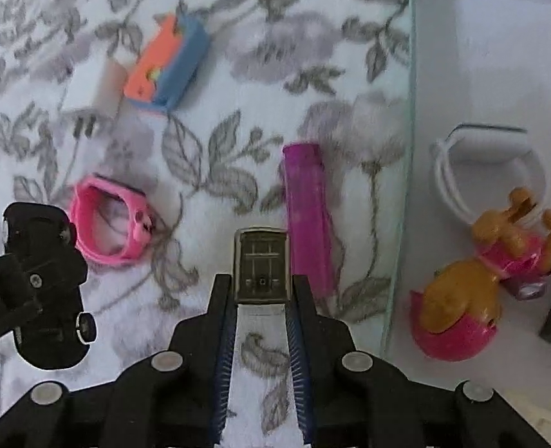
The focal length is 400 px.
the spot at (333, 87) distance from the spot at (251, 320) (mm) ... 138
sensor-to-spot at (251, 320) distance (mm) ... 198
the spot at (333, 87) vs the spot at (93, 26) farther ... spot at (93, 26)
